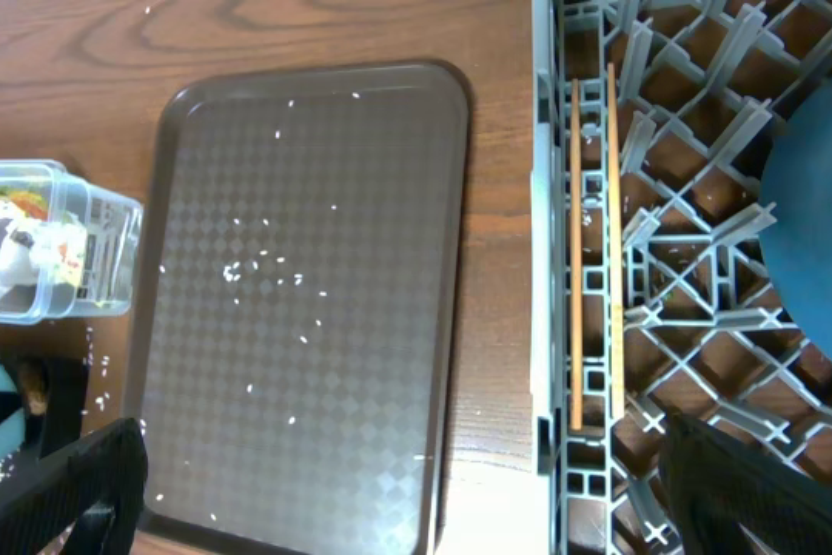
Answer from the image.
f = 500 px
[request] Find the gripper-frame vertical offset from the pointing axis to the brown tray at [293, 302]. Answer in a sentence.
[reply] For the arm to point straight at the brown tray at [293, 302], its up/down shift in the gripper's frame is 4.9 inches down.
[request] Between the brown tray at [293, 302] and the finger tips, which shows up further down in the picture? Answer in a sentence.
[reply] The finger tips are further down in the picture.
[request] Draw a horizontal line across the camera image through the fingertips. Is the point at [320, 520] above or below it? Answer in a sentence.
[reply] In the camera image, the point at [320, 520] is below the fingertips.
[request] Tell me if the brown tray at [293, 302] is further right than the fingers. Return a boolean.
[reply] false
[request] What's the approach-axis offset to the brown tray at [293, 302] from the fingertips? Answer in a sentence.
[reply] Depth-wise, along the approach, the brown tray at [293, 302] lies in front of the fingers by 11.8 inches.
